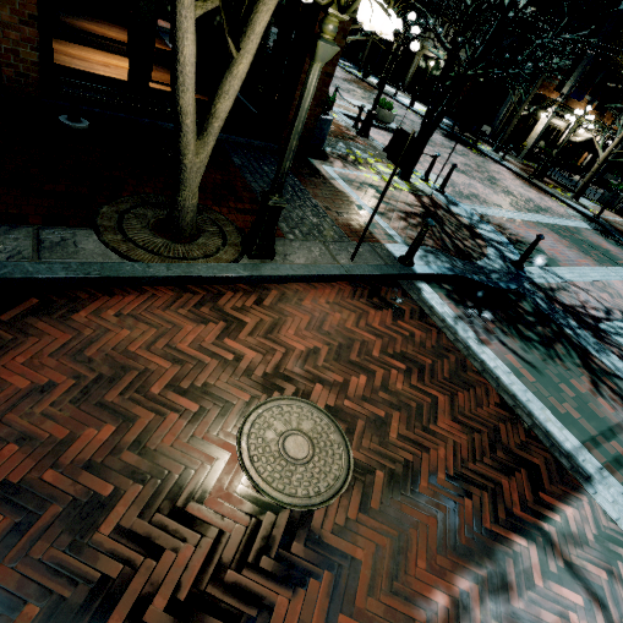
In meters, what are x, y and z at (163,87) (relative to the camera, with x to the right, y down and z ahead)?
(-3.66, -5.56, 9.43)

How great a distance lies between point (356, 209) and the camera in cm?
786

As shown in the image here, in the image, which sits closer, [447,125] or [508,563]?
[508,563]

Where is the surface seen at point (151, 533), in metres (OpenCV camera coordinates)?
(-1.04, 1.44, 2.65)

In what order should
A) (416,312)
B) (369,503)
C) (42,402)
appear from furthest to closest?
1. (416,312)
2. (369,503)
3. (42,402)

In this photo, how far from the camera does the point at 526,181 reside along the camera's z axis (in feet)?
61.4

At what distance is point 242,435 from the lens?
3.39 metres

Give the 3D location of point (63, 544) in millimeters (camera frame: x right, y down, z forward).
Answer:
(-1494, 1391, 2458)

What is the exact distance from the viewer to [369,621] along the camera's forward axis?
271 centimetres

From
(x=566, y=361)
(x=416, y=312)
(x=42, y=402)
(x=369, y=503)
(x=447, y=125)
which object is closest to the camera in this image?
(x=42, y=402)

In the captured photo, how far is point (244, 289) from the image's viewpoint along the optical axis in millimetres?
4876

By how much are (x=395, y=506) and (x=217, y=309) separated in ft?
8.72

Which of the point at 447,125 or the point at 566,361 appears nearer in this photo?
the point at 566,361

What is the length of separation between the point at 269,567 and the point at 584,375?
18.9ft

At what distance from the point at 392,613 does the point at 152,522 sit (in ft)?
5.73

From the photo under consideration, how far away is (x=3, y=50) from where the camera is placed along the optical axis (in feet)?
18.9

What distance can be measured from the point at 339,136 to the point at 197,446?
11.2 meters

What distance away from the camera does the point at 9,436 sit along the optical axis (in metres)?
2.78

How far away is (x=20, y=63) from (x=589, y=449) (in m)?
9.75

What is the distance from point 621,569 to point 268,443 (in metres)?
3.45

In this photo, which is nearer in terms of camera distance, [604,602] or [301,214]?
[604,602]

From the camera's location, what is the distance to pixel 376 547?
309 centimetres

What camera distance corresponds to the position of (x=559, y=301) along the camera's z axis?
8.22m
